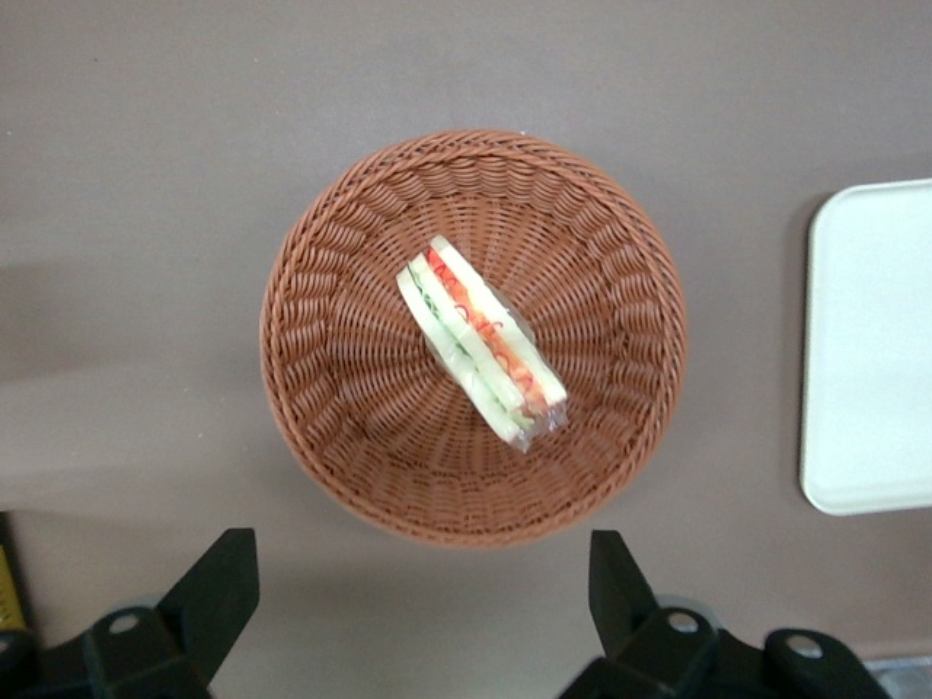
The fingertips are 11.2 in off the tabletop.
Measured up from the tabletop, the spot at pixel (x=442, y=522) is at 1.7 in.
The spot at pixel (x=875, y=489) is 0.0 in above the tabletop.
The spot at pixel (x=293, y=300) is 1.8 in above the tabletop.
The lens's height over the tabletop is 17.1 in.
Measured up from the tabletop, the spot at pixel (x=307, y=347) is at 1.1 in.
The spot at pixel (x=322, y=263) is 1.3 in above the tabletop.
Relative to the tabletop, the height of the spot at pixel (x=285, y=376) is 2.0 in.
